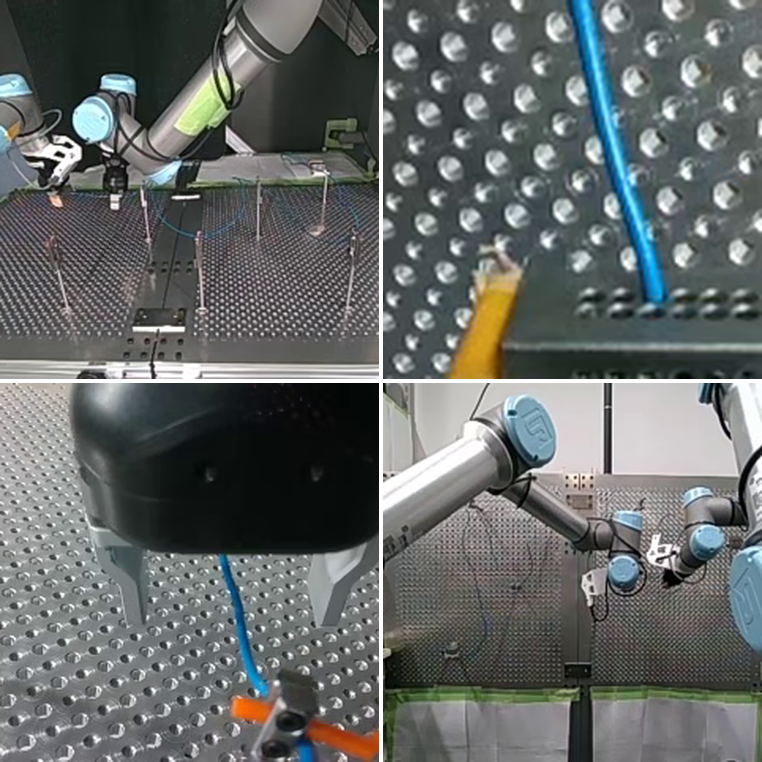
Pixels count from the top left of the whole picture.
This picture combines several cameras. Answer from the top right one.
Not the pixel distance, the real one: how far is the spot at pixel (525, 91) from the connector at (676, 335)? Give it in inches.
8.6 inches

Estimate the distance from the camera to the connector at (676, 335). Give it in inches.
4.3 inches

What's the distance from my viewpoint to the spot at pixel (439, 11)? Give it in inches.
12.5 inches

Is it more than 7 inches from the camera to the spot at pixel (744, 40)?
Yep

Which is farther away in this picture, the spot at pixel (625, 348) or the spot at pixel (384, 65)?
The spot at pixel (384, 65)

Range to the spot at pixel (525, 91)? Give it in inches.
12.6 inches

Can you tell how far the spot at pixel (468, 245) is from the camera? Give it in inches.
14.1 inches

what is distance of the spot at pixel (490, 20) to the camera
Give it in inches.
12.2 inches

